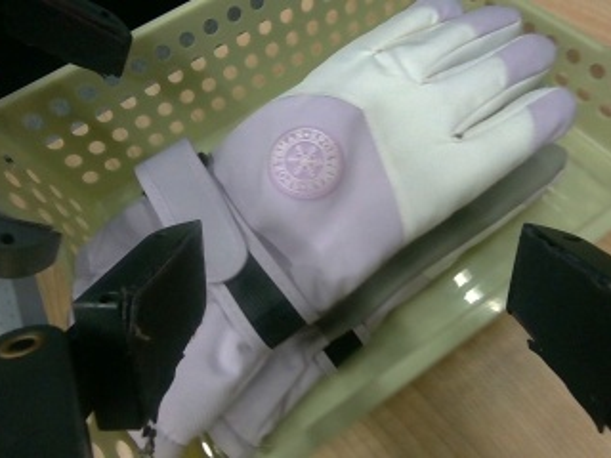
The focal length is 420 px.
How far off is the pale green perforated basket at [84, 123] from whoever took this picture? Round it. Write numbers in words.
twenty-three centimetres

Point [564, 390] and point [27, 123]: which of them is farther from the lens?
point [27, 123]

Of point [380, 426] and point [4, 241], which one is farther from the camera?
point [380, 426]

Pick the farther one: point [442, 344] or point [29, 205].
point [29, 205]

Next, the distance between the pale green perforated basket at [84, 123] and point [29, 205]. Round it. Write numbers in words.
five centimetres

